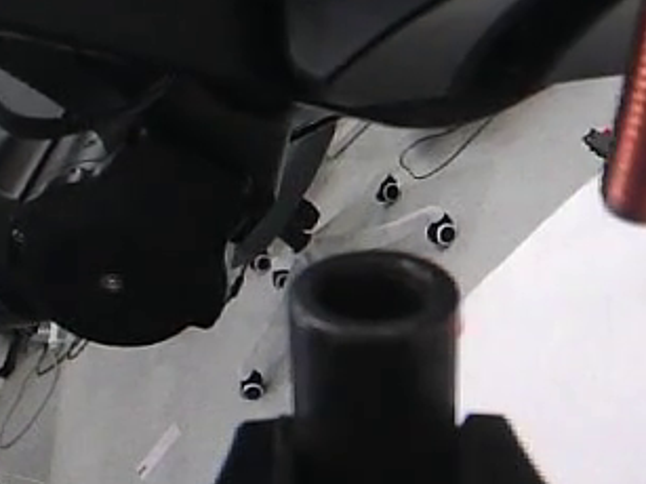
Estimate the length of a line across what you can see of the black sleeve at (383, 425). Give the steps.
Physical size ~ 1.6 cm
Edge pixels: (293, 425), (455, 425)
Apparent size = 455 - 293 = 162 px
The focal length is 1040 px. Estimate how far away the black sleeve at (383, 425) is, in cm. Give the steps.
Depth = focal length * physical size / apparent size = 1040 * 1.6 / 162 = 10.3 cm
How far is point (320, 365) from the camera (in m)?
0.10
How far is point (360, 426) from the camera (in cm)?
10.1
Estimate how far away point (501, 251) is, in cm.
214.0
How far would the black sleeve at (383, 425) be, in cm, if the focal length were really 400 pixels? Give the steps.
Depth = focal length * physical size / apparent size = 400 * 1.6 / 162 = 4.0 cm
